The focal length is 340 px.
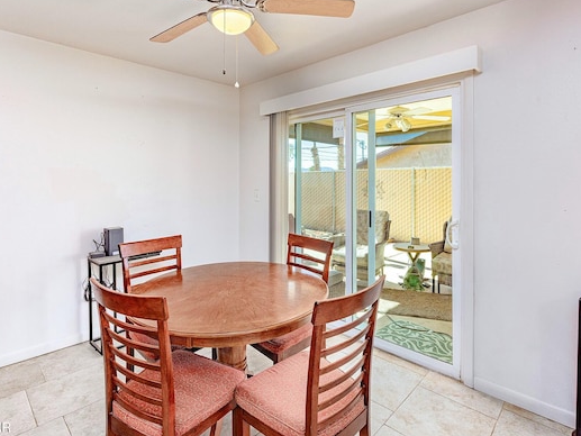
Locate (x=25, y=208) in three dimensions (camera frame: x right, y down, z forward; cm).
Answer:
(-202, -7, 256)

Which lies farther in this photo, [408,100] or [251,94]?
[251,94]

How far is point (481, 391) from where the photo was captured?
7.22 ft

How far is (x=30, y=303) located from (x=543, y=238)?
11.8ft

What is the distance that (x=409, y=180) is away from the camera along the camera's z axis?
2.63m

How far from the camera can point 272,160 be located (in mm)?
3480

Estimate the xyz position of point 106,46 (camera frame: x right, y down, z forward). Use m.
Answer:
(-1.49, -1.39, 2.69)

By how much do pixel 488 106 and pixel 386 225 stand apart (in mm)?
1139

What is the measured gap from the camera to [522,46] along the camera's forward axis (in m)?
1.95

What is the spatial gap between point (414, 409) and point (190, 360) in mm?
1361

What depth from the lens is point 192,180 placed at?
3.54 metres

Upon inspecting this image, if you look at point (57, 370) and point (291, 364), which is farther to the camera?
point (57, 370)

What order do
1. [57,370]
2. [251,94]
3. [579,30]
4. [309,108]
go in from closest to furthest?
[579,30], [57,370], [309,108], [251,94]

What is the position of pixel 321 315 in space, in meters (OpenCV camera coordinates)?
(0.10, 0.32, 1.12)

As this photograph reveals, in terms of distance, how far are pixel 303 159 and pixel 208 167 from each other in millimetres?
1061

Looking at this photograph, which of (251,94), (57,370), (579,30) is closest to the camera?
(579,30)

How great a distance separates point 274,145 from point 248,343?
2409mm

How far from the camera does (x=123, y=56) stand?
2.91 metres

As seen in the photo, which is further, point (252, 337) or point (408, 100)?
point (408, 100)

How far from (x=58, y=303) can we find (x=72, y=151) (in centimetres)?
126

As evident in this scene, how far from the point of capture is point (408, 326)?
2.86m

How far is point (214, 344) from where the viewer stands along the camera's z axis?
52.4 inches

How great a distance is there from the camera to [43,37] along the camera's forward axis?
99.3 inches
